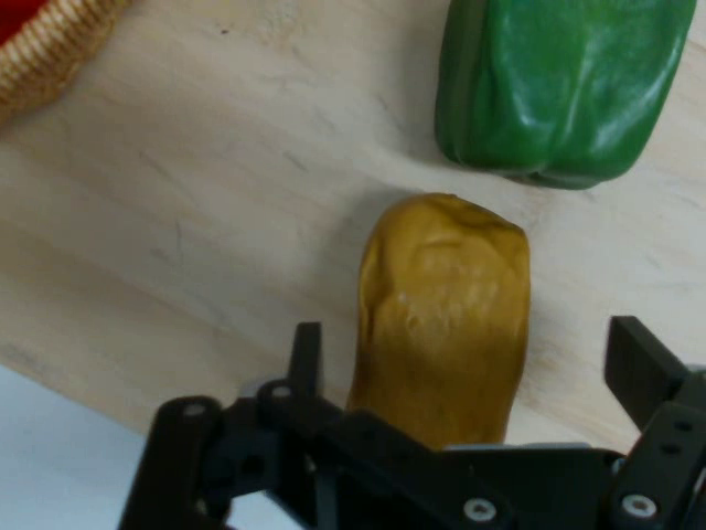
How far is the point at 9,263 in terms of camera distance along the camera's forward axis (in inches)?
9.07

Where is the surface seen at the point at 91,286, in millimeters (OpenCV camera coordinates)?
(-90, 8, 231)

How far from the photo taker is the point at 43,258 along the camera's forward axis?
23.1 cm

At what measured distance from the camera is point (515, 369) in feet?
0.639

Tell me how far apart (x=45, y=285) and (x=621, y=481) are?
0.197m

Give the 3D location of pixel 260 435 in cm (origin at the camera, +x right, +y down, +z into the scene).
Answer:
(-1.8, 3.4, 13.2)

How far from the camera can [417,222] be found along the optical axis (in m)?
0.196

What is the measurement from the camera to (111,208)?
23.2cm

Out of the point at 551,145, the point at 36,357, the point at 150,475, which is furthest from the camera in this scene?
the point at 36,357

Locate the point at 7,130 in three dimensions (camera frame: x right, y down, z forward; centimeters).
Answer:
(-11.8, -4.5, 23.0)

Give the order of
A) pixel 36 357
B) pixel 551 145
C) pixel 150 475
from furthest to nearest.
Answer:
1. pixel 36 357
2. pixel 551 145
3. pixel 150 475

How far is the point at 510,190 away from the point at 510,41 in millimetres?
67

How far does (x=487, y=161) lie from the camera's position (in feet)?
0.652

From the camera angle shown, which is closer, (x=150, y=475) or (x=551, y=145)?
(x=150, y=475)

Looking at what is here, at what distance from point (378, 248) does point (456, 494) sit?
109mm

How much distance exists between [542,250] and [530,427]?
63 mm

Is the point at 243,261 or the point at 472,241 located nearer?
the point at 472,241

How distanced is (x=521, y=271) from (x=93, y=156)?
5.85 inches

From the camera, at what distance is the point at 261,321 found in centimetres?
23.4

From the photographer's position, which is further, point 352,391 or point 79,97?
point 79,97

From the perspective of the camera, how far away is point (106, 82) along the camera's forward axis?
9.14 inches

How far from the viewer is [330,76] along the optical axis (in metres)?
0.236

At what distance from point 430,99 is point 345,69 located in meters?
0.032
